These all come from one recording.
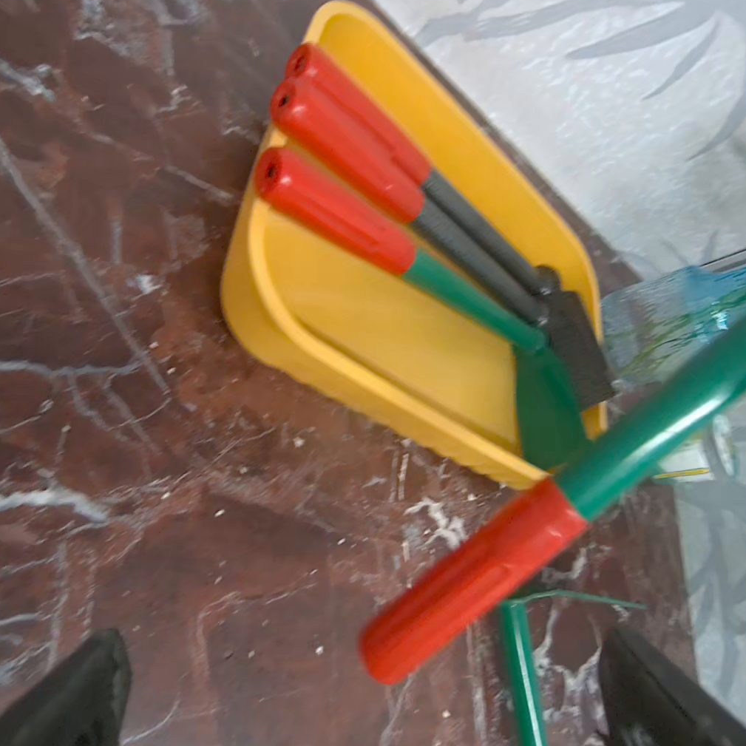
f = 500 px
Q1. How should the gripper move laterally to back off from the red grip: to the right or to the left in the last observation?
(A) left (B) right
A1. (A)

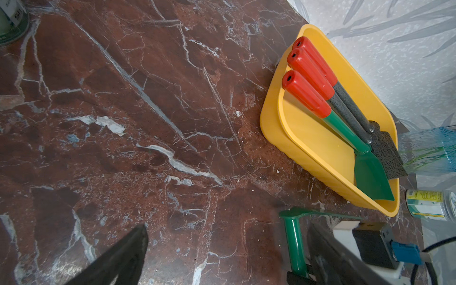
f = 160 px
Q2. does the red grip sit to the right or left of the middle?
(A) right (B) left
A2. (A)

